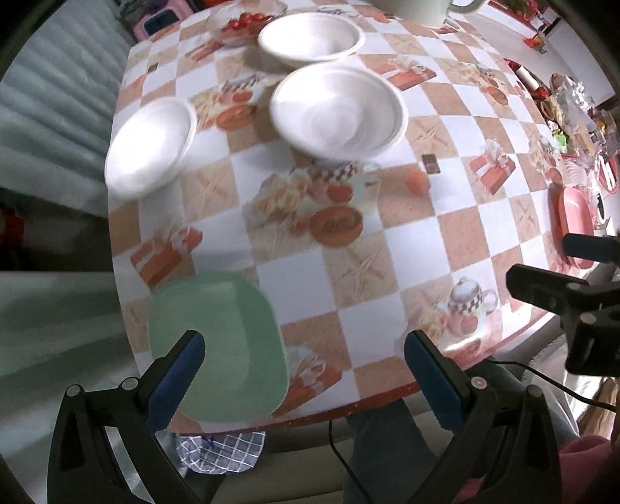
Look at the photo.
Question: Is it more than 50cm from the camera to point [214, 313]?
Answer: no

Question: Looking at this photo, what's the depth of point [509, 255]?
Answer: 22.5cm

Question: How far is point [320, 107] from point [509, 255]?
Answer: 30.4cm

Question: How far is point [326, 464] from me, looking through this camera?
Answer: 52.0cm

Question: Camera distance of point [286, 327]?
Answer: 23.3cm

Question: How far does point [370, 461] lie from the point of view of this shot?
Answer: 27.9cm

Question: At what distance from the camera does point [320, 107] appear?
Answer: 24.2cm

